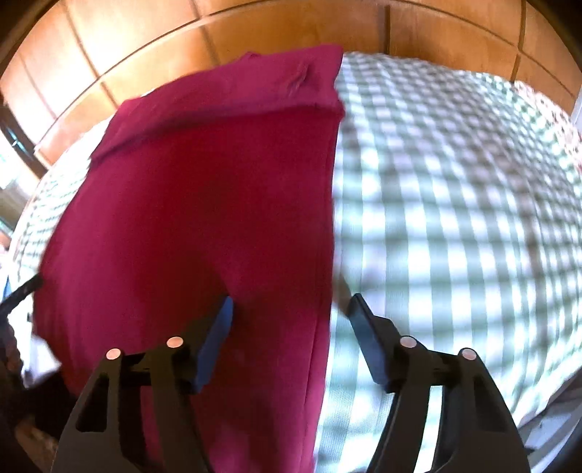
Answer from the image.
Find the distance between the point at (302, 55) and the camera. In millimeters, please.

230 millimeters.

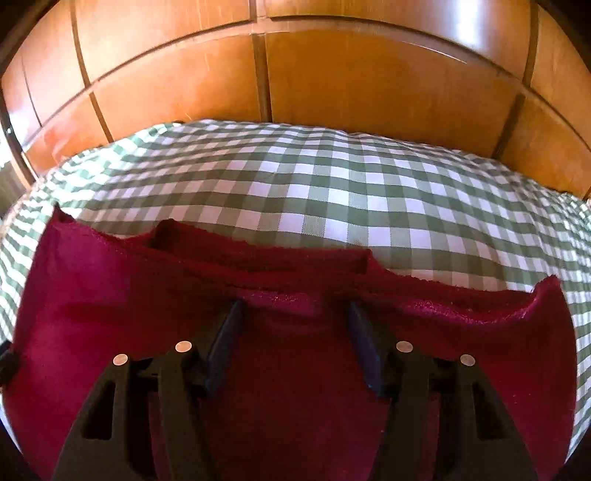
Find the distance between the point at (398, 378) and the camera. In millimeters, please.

61 millimeters.

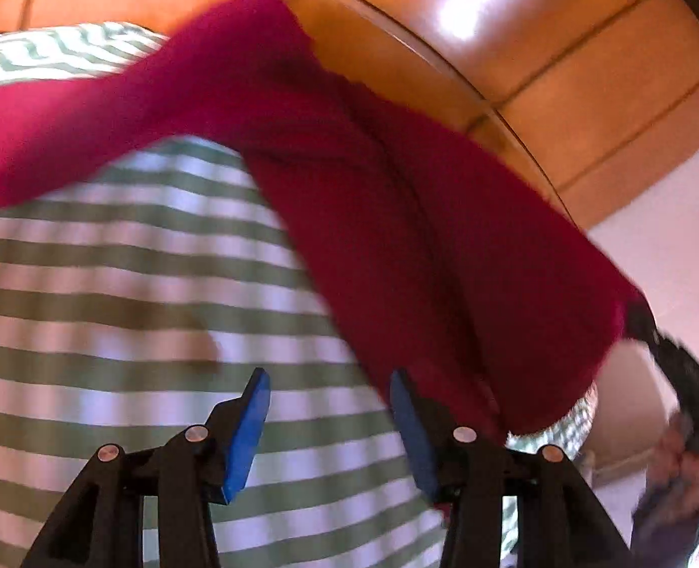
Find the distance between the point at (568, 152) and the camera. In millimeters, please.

507 millimeters.

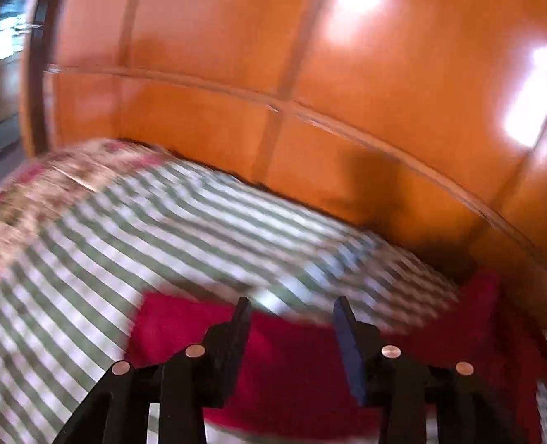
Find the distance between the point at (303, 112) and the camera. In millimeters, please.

337 millimeters.

